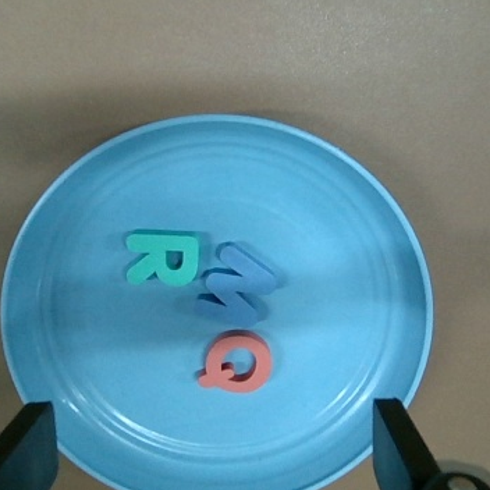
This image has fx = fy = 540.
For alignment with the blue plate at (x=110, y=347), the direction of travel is left.
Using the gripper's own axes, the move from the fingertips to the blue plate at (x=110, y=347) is 5.8 cm to the left, 2.0 cm down and 10.3 cm forward.
